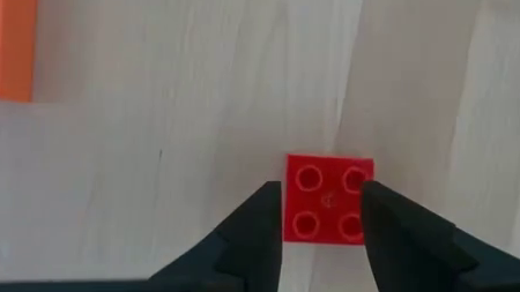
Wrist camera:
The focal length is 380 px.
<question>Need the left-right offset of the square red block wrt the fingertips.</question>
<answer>Right by 0.003 m</answer>
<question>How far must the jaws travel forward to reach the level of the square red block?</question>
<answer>About 0.019 m</answer>
